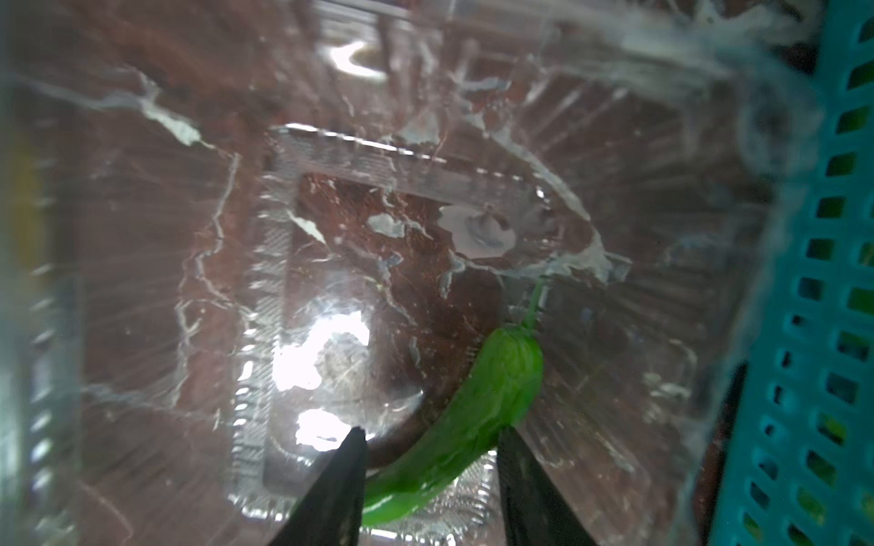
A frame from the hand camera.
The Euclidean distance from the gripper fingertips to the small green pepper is 24 mm.
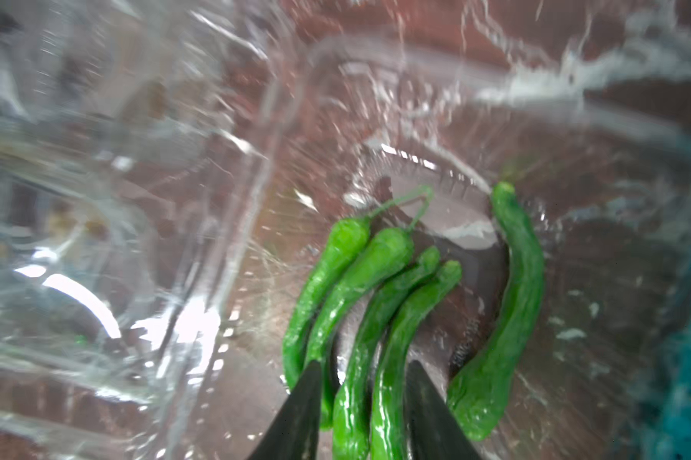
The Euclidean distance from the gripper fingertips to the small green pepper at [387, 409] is 29 mm.
